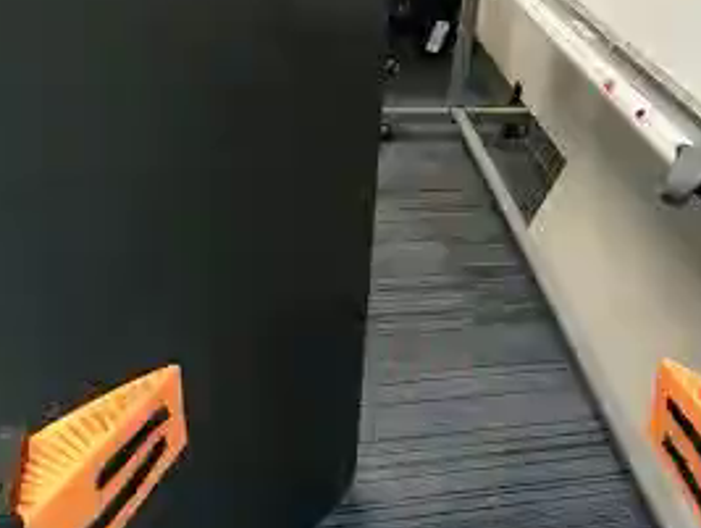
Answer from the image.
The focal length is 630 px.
1. What's the front-to-back distance from the point at column 190, row 59 to the point at column 355, row 232, relative to the camera?
29.0 cm
2. Less than 33 cm between the lens and the point at column 295, row 214?
No
3. The point at column 408, row 43 and the point at column 326, row 82: which one is nearer to the camera?
The point at column 326, row 82
4. Camera-wise, the point at column 599, row 143 or the point at column 521, row 271, which is closer?
The point at column 599, row 143
